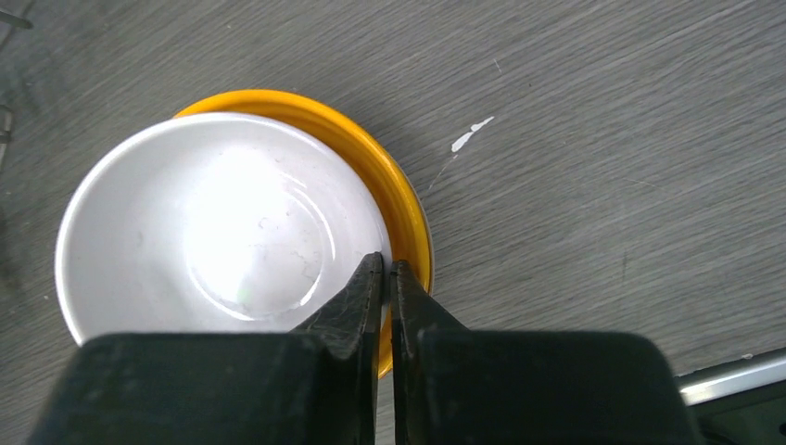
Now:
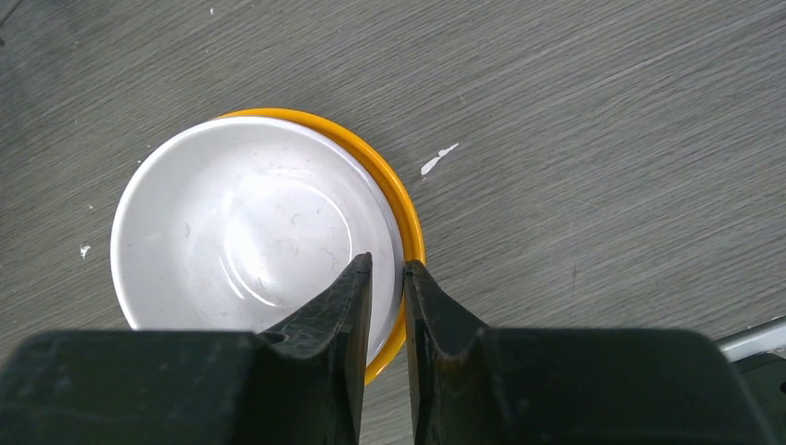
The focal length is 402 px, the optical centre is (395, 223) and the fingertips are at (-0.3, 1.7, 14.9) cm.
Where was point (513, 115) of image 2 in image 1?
[557, 83]
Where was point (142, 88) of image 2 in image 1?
[168, 68]
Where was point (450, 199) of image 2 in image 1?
[483, 179]
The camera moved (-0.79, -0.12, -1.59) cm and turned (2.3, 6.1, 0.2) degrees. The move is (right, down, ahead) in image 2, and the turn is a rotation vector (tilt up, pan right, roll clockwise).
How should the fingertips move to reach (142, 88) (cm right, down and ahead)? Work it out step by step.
Same point in image 1: (168, 68)
Lens distortion: small
With the camera's turn undone = (168, 68) rotated by (-2.3, -6.1, -0.2) degrees = (111, 77)
Disparity in x = 111 - 142 = -31 px
Pixels from centre = 111 - 395 = -284 px
Depth = (focal length × move right - pixels from centre × move ahead) / disparity = (402 × (-0.79) - (-284) × (-1.59)) / (-31) = (-317.58 - 451.56) / (-31) = -769.14 / (-31) = 24.8 cm
Right of the camera ≈ -15.8 cm
Down from the camera ≈ -8.5 cm
Offset = (right, down, depth) - fingertips = (-15.8, -8.5, 24.8) - (-0.3, 1.7, 14.9) = (-15.5, -10.2, 9.9) cm
Is that point where the fingertips would close? no
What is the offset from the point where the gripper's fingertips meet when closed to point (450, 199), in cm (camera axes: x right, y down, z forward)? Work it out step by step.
Same point in image 1: (483, 179)
Lens distortion: small
With the camera's turn undone = (483, 179) rotated by (-2.3, -6.1, -0.2) degrees = (439, 196)
Disparity in x = 439 - 450 = -11 px
Pixels from centre = 439 - 395 = 44 px
Depth = (focal length × move right - pixels from centre × move ahead) / disparity = (402 × (-0.79) - 44 × (-1.59)) / (-11) = (-317.58 - (-69.96)) / (-11) = -247.62 / (-11) = 22.5 cm
Right of the camera = (x - centre x) × depth / focal length = (450 - 395) × 22.5 / 402 = 3.1 cm
Down from the camera = (y - centre y) × depth / focal length = (199 - 223) × 22.5 / 402 = -1.3 cm
Offset = (right, down, depth) - fingertips = (3.1, -1.3, 22.5) - (-0.3, 1.7, 14.9) = (3.4, -3.0, 7.6) cm
Is that point where the fingertips would close? no
